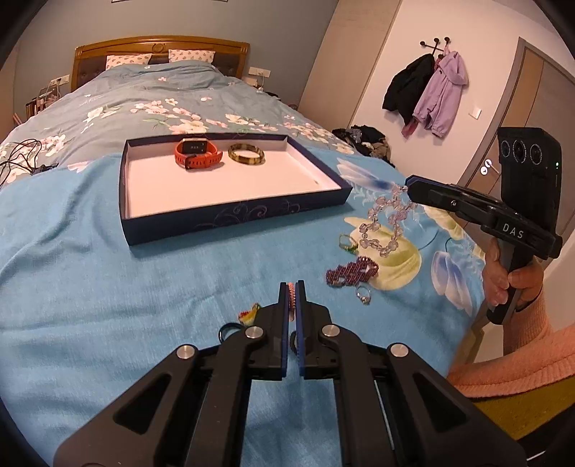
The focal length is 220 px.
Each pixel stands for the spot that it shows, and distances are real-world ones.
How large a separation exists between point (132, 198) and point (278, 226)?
0.583ft

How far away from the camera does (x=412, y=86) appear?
1197 mm

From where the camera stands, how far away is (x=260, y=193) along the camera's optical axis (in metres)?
0.287

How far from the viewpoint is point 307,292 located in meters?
0.196

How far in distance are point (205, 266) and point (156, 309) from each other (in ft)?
0.194

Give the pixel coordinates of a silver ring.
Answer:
[363,295]

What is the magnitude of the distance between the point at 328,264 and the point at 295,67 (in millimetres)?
2714

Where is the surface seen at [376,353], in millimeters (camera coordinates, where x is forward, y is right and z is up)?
(71, 33, -47)

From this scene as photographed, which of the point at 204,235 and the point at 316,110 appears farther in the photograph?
the point at 316,110

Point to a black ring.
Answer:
[226,329]

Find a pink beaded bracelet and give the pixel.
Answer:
(292, 298)

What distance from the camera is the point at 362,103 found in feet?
5.835

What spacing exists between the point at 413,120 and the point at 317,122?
1.199m

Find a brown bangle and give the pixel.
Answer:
[247, 157]

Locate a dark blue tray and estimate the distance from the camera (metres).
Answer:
(237, 214), 0.222 metres

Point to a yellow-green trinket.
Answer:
(250, 314)

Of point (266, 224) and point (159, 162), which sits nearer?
point (266, 224)

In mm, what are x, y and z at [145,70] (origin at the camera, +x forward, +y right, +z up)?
(1109, -1151, 1274)

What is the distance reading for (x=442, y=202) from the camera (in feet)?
0.470

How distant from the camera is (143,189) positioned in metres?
0.221

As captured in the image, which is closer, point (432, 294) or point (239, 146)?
point (432, 294)

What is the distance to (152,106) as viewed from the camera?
56.5 centimetres

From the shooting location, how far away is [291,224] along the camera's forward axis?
26.0 centimetres
